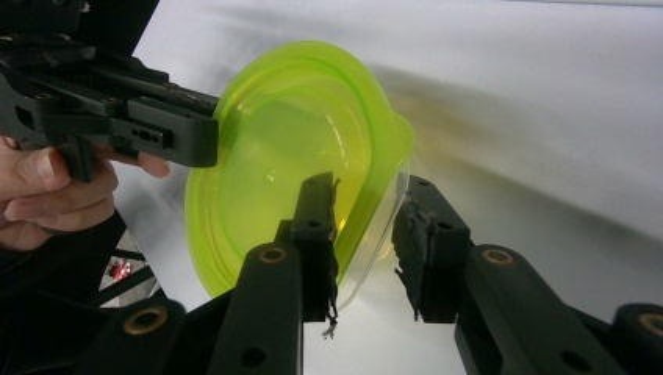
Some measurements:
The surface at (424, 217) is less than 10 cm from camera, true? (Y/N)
Y
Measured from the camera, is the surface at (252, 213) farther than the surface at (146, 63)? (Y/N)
N
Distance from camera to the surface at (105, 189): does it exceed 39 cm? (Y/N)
N
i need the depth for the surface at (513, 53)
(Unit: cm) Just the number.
15
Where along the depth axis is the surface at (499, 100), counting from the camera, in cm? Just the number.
14
